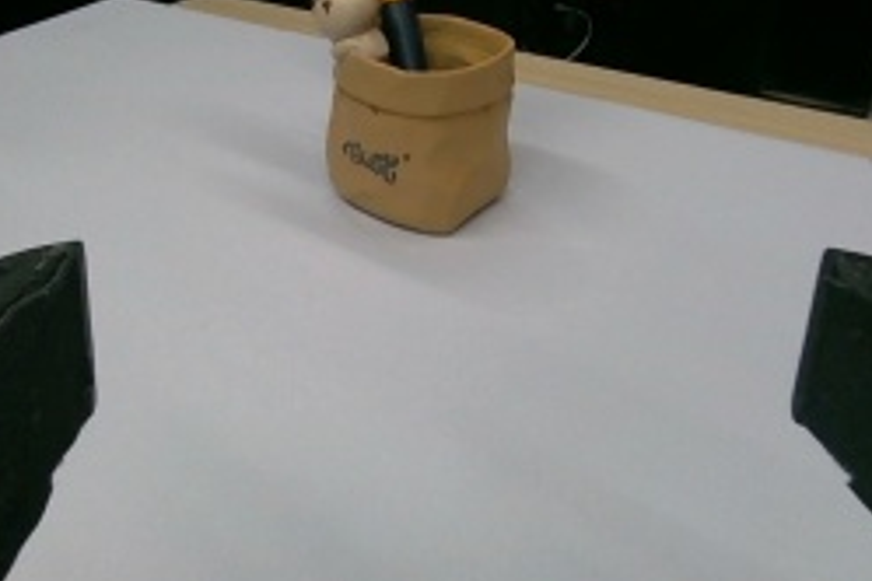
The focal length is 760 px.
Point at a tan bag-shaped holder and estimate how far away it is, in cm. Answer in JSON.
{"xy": [414, 131], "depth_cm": 31.0}
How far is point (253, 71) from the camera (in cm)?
51.7
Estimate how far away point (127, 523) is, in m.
0.220
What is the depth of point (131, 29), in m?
0.607
